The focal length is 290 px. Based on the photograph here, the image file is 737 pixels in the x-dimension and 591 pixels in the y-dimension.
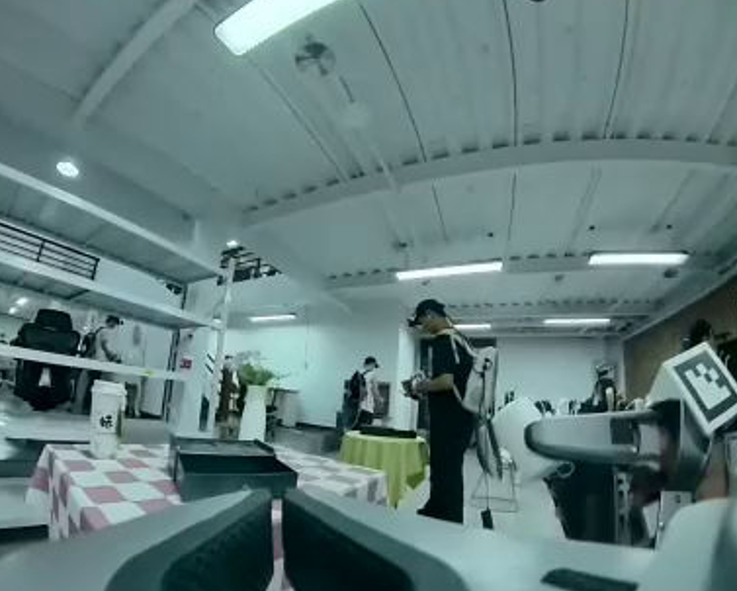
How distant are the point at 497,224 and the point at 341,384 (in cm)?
342.2

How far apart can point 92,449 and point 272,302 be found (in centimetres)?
489.6

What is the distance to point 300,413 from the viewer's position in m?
5.044

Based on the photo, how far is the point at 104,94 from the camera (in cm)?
126.8

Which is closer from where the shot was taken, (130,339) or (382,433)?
(382,433)

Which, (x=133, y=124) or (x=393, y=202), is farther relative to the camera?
(x=393, y=202)

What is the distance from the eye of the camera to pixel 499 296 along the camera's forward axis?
5.278 m

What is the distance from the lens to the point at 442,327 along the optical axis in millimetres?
2122

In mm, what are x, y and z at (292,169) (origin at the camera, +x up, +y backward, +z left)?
(1142, -2543, 622)

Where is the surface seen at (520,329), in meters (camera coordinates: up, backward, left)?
(-0.565, -5.666, -2.908)

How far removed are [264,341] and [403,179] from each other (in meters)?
4.315

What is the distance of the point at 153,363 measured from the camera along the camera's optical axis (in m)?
3.684

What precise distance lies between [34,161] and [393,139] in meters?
3.857

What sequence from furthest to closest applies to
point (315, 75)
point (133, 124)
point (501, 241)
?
1. point (501, 241)
2. point (133, 124)
3. point (315, 75)

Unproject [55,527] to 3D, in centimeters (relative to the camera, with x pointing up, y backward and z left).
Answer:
(-47.6, -26.3, 61.8)

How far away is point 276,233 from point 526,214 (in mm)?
2798

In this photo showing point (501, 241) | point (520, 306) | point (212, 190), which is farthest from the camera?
point (520, 306)

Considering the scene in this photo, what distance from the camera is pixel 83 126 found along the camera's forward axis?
140.7cm

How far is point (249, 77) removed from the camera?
165.7cm

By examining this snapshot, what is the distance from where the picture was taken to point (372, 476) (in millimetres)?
773

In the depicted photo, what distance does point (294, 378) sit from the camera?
5238 millimetres

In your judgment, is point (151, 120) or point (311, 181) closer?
point (151, 120)

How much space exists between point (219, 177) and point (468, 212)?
97.72 inches
